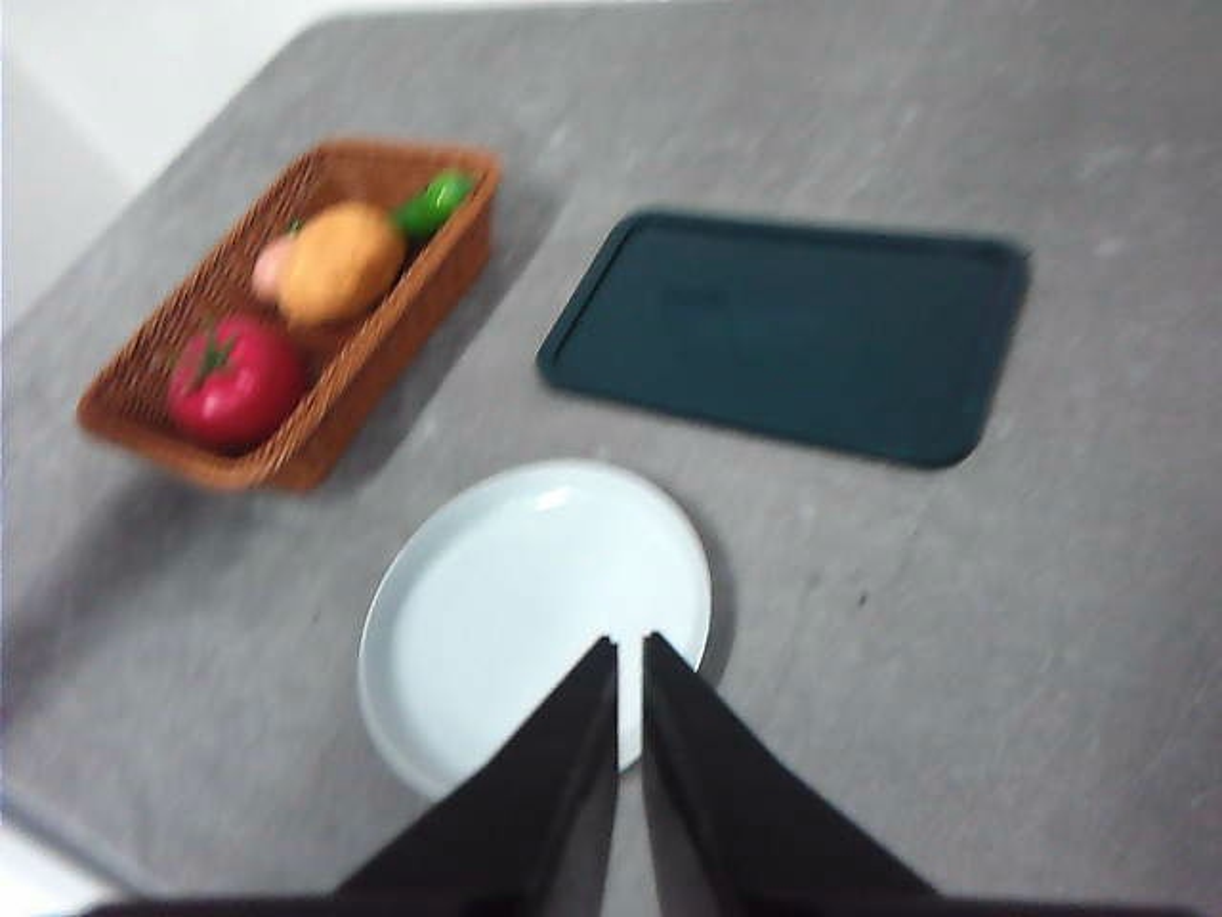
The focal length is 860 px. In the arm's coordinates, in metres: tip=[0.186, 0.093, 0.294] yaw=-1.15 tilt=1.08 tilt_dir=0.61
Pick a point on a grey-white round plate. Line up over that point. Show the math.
Grey-white round plate: at (537, 612)
Spot straight below the gripper: below the picture
Offset right in the picture ≈ -0.135 m
Offset up in the picture ≈ 0.163 m
Picture right, in the arm's axes = (cos(yaw), sin(yaw)) = (cos(-1.15), sin(-1.15)) = (0.408, -0.913)
Picture up, in the arm's axes = (-sin(yaw), cos(yaw)) = (0.913, 0.408)
Move = offset right × picture right + offset up × picture up = -0.135 × (0.408, -0.913) + 0.163 × (0.913, 0.408) = (0.094, 0.190) m
New position = tip + move = (0.186, 0.093) + (0.094, 0.190) = (0.280, 0.283) m
Distance to move = √(0.094² + 0.190²) = 0.212 m
Lined up already (within 0.02 m)? 0.212 ≥ 0.02, so no
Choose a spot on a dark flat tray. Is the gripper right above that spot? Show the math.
Dark flat tray: at (793, 335)
Spot straight below the gripper: below the picture
Offset right in the picture ≈ 0.018 m
Offset up in the picture ≈ 0.319 m
Picture right, in the arm's axes = (cos(yaw), sin(yaw)) = (cos(-1.15), sin(-1.15)) = (0.408, -0.913)
Picture up, in the arm's axes = (-sin(yaw), cos(yaw)) = (0.913, 0.408)
Move = offset right × picture right + offset up × picture up = 0.018 × (0.408, -0.913) + 0.319 × (0.913, 0.408) = (0.299, 0.114) m
New position = tip + move = (0.186, 0.093) + (0.299, 0.114) = (0.485, 0.207) m
Distance to move = √(0.299² + 0.114²) = 0.320 m
Lined up (within 0.02 m)? 0.320 ≥ 0.02, so no
